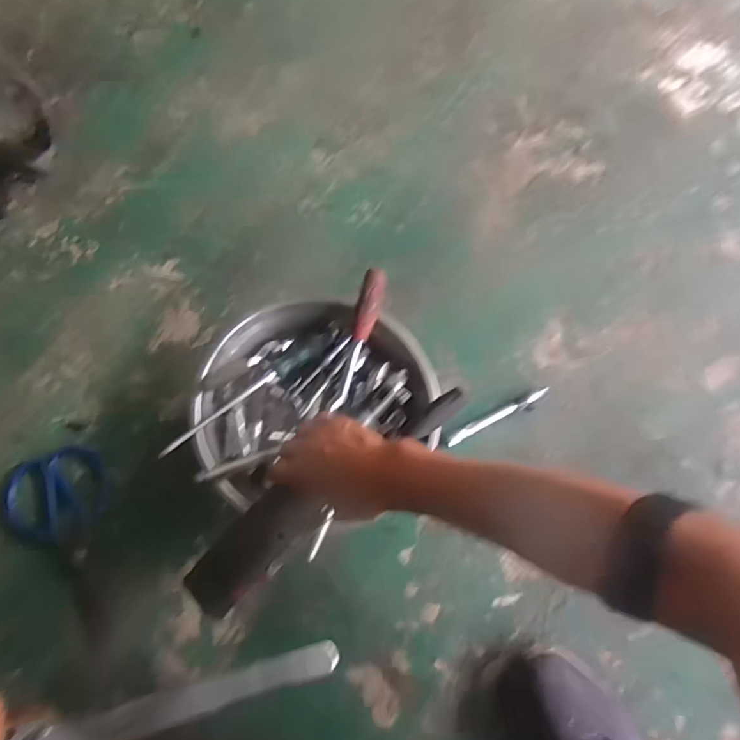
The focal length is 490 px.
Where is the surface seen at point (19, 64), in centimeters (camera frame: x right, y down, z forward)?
(-57.6, -50.2, 71.5)

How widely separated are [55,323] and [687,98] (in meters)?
1.07

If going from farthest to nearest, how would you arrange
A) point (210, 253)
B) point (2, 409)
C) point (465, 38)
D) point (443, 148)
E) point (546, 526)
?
point (465, 38), point (443, 148), point (210, 253), point (2, 409), point (546, 526)

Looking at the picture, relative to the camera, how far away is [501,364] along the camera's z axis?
2.249 feet

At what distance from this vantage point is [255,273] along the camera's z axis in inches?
26.98

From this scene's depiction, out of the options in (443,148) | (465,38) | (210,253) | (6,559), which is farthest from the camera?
(465,38)

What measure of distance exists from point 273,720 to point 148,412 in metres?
0.36

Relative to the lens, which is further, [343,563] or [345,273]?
[345,273]

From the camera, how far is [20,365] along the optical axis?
0.58 meters

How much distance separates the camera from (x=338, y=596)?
21.75 inches

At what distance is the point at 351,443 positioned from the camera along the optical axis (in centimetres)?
42.9

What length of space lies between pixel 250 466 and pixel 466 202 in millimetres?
508

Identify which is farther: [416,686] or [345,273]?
[345,273]

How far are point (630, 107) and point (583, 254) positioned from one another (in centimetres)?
30.2

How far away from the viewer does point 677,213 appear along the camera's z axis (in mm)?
821

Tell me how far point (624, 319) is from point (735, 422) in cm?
17.9

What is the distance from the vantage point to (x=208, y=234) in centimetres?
69.5

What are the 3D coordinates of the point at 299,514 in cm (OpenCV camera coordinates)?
(-7.5, 14.3, 49.2)

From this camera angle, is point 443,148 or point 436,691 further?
point 443,148

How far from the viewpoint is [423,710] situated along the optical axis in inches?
21.08

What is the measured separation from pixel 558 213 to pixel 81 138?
73.1cm

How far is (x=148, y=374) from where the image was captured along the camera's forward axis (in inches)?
23.90

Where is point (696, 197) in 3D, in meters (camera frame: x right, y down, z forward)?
(0.483, -0.264, 0.829)
